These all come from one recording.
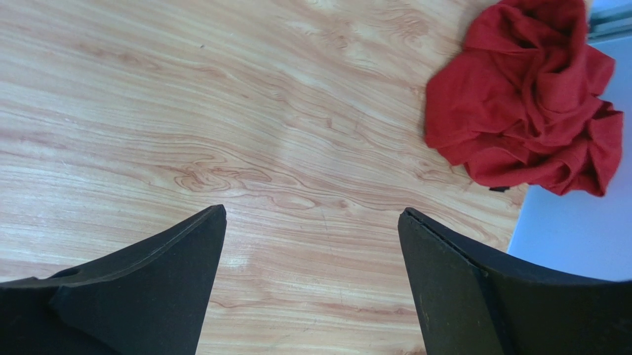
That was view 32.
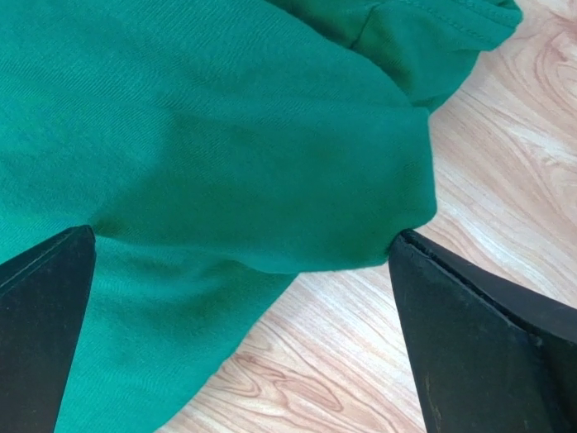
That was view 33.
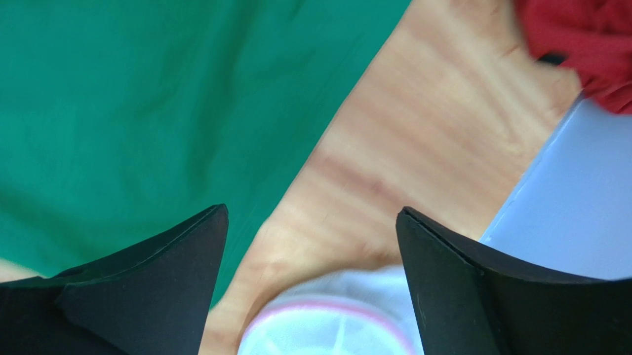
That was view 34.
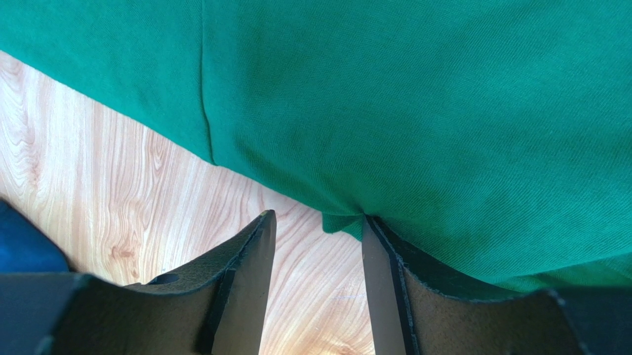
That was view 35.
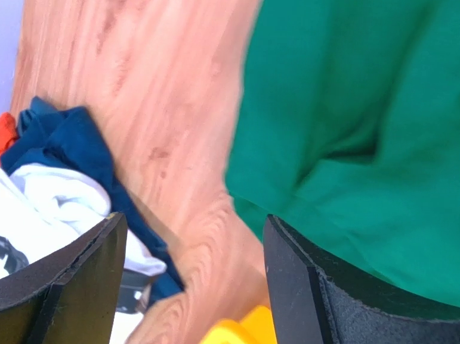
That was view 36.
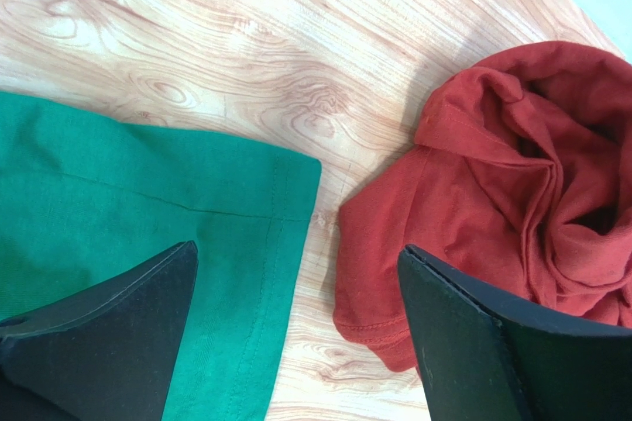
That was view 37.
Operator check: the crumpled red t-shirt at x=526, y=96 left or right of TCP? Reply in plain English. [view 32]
It's right for the crumpled red t-shirt at x=526, y=96.
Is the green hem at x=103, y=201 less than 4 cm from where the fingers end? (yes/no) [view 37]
No.
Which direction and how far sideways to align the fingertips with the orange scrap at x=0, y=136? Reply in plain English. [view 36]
Probably 21.4 cm to the left.
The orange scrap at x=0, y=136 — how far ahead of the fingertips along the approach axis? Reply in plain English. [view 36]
Roughly 21.9 cm ahead of the tips.
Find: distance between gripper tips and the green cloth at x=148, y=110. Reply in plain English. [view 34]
Around 14.0 cm, I'd say.
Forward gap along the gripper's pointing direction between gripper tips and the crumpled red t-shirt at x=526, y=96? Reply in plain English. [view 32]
About 18.0 cm along the axis.
